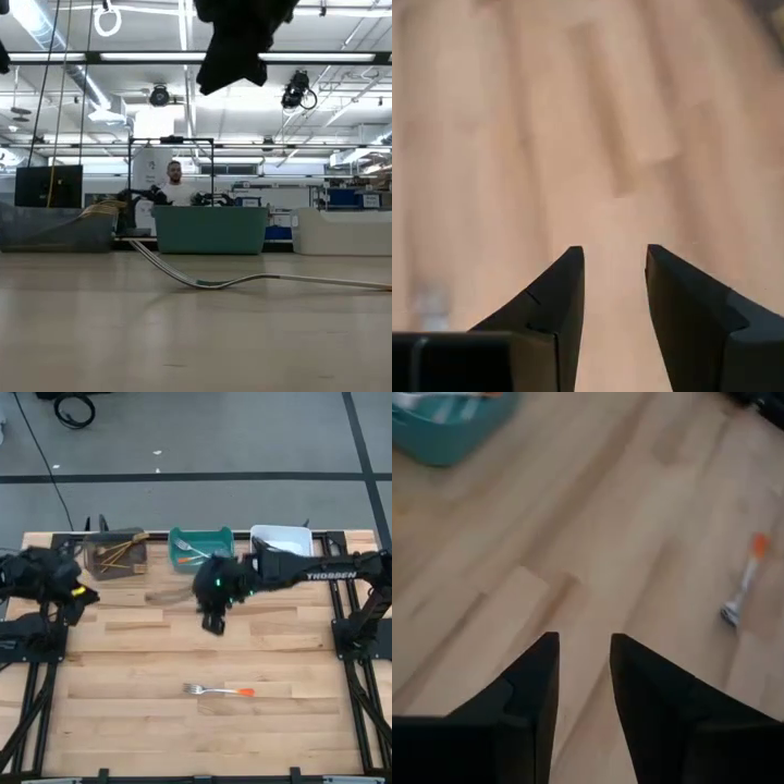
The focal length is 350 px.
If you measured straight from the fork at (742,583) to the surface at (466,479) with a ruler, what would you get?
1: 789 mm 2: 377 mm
2

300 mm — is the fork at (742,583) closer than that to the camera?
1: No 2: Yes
1

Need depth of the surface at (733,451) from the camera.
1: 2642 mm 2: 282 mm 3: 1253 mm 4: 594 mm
4

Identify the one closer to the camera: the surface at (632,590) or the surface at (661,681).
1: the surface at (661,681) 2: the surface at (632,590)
1

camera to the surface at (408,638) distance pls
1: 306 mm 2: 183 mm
1

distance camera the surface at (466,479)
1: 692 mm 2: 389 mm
2

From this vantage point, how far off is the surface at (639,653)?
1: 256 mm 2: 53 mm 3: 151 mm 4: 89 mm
4

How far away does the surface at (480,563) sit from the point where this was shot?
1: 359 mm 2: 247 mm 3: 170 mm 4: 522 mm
1

